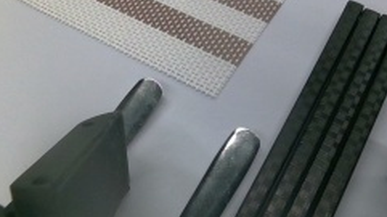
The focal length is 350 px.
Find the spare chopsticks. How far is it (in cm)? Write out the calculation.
Pixel: (336, 116)
Opposite edges: (272, 147), (346, 186)
Size in the image = sqrt((346 - 272)^2 + (186 - 147)^2) = 84 px
Physical size: about 2.3 cm
Depth = focal length * physical size / size in the image = 350 * 2.3 / 84 = 9.6 cm
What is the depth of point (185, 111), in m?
0.11
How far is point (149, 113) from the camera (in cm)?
11.2
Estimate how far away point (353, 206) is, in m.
0.10
